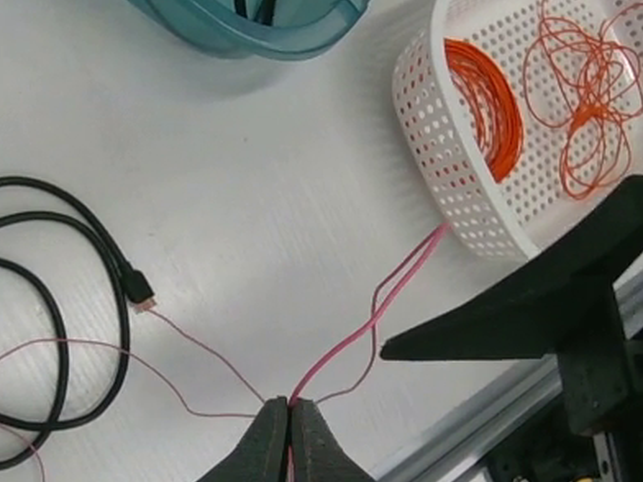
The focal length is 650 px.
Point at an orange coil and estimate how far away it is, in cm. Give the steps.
Pixel: (479, 81)
Edges: (465, 41), (514, 166)
Span in pixels = sqrt((514 - 465)^2 + (166 - 41)^2) = 134 px
True span ≈ 11.4 cm
Distance from the camera = focal length * true span / span in pixels = 650 * 11.4 / 134 = 55.3 cm
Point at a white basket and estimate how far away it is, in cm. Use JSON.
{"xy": [486, 4], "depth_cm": 55.5}
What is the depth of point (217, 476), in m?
0.097
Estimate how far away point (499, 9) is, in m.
0.572
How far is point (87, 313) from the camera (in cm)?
40.2
